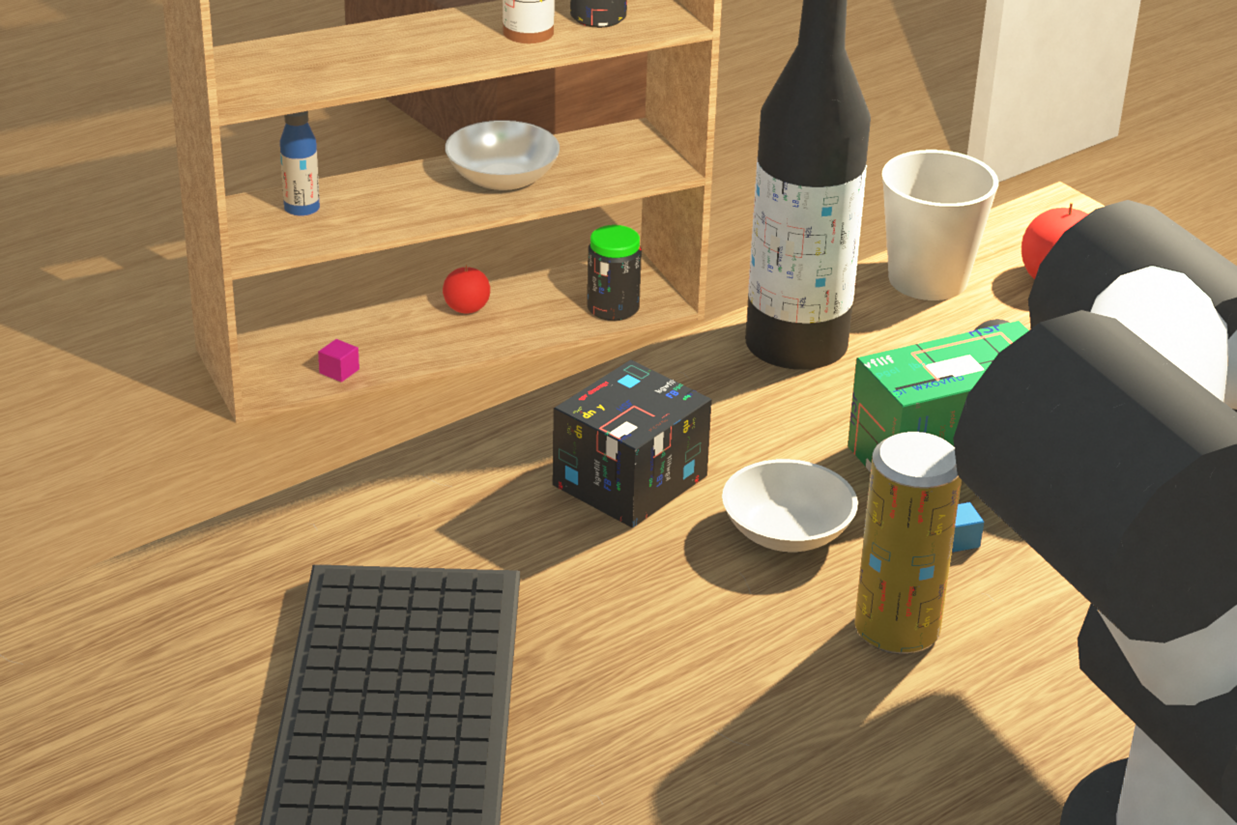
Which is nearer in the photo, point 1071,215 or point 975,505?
point 975,505

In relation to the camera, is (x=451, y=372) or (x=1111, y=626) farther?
(x=451, y=372)

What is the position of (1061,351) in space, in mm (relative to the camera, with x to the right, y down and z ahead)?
(198, -27, 1017)

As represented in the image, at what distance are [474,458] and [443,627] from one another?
199 mm

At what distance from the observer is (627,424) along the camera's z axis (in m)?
1.472

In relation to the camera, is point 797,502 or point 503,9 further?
point 503,9

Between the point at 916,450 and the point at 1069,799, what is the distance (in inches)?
8.73

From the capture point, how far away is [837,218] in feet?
5.182

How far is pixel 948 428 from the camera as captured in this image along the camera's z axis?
1507 mm

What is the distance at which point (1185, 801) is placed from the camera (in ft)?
3.792

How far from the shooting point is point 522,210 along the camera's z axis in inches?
115.82

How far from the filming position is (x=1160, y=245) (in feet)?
4.276

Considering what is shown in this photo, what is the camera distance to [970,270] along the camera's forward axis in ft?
5.678

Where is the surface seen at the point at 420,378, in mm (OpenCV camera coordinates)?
(-261, -45, 3004)

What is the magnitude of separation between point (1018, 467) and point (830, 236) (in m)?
0.596

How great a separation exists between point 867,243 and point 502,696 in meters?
2.092

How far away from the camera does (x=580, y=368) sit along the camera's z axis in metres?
3.042
